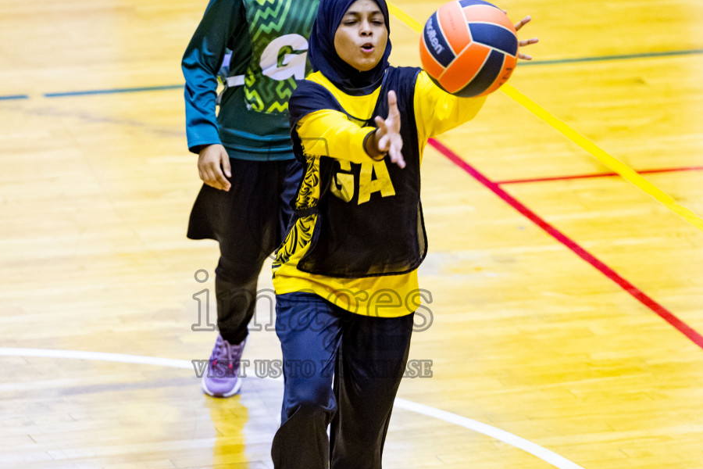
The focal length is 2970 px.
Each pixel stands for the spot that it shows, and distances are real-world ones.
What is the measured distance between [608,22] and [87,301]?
25.5 feet

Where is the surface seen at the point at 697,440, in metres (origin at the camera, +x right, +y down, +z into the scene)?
(1.30, 0.77, 11.15)

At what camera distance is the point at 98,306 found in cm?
1302

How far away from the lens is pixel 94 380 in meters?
11.9

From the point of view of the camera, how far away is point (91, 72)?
59.5 feet

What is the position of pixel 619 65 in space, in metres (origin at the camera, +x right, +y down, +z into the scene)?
(1.69, -1.06, 18.70)

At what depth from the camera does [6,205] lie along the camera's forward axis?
14.8 meters

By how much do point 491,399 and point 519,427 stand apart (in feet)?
1.46

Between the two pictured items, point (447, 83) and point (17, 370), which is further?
point (17, 370)

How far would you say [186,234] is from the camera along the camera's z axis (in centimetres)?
1324

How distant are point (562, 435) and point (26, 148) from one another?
5674mm

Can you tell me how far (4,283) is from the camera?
13339 millimetres

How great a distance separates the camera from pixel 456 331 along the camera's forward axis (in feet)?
42.0

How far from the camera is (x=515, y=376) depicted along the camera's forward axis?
1205cm

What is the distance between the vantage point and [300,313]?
8224mm

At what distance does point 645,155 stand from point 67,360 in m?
5.08

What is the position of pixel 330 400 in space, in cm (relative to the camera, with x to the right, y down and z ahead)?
(-6, 46, 822)

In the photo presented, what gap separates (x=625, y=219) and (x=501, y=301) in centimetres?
175

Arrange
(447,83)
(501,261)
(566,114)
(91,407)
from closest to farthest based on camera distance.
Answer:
(447,83)
(91,407)
(501,261)
(566,114)

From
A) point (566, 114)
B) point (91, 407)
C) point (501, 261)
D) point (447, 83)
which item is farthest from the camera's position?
point (566, 114)

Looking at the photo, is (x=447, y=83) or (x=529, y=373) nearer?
(x=447, y=83)

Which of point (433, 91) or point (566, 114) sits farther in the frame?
point (566, 114)

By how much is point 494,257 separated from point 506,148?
250 cm
